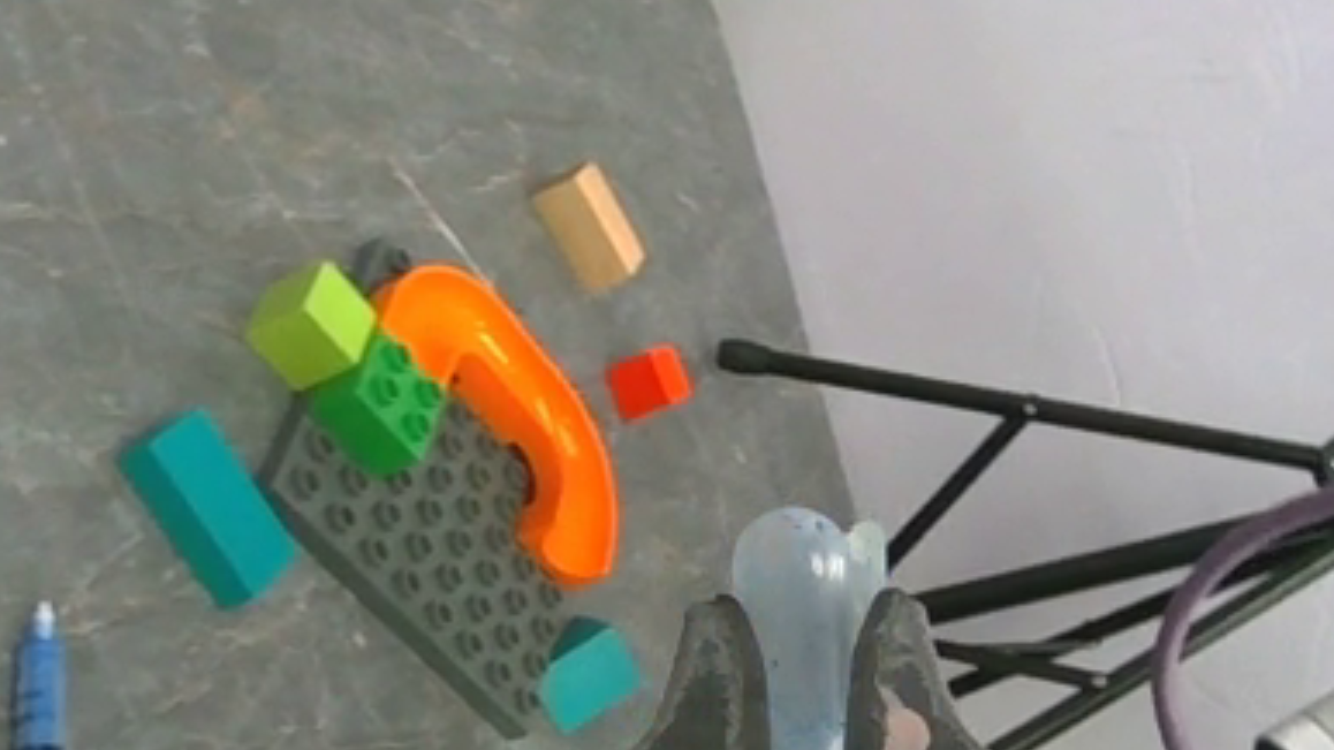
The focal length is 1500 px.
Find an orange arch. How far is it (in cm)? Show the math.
Location: (440, 309)
Endpoints: (420, 268), (610, 561)
Size in the image = sqrt((610 - 420)^2 + (561 - 268)^2) = 349 px
Actual size ≈ 12.5 cm
Depth = focal length * actual size / size in the image = 1500 * 12.5 / 349 = 53.7 cm
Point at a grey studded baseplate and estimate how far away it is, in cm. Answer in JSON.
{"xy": [409, 533], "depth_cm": 47.1}
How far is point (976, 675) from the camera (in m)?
0.742
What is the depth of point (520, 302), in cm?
60.7
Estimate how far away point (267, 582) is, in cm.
40.3
